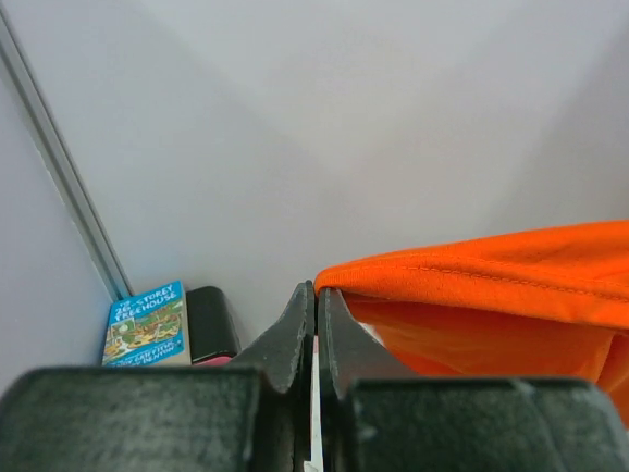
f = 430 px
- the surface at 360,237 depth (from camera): 83.5 cm
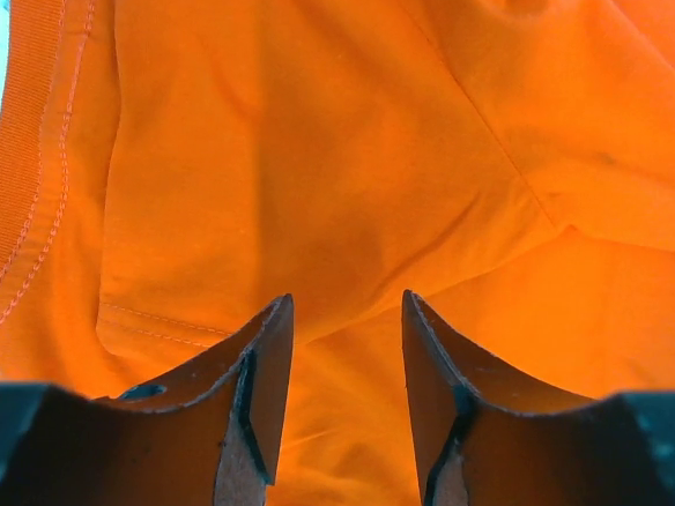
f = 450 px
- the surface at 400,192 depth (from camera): 17.2 cm
